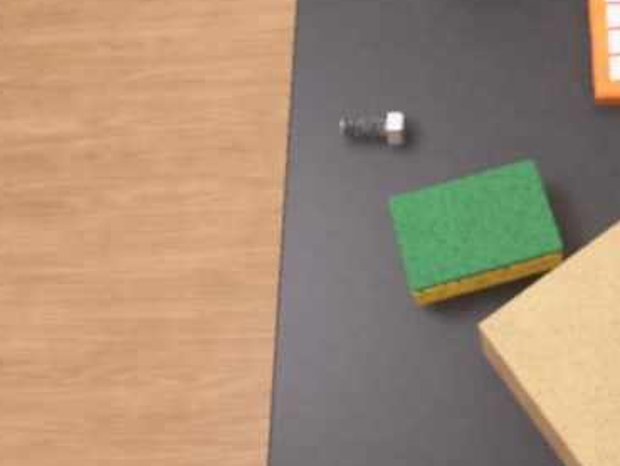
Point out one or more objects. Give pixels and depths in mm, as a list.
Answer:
- bolt [377, 128]: 568 mm
- sponge [476, 231]: 510 mm

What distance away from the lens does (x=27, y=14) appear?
177.6cm

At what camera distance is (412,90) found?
1.921 feet

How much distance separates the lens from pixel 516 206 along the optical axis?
510 mm

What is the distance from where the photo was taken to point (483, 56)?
22.93 inches

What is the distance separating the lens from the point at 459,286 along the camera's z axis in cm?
52.0

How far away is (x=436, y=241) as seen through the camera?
1.686 ft

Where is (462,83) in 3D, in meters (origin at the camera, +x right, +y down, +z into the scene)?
(0.099, -0.096, 0.579)

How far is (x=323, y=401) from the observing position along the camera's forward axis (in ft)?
1.75

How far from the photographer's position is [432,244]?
514mm
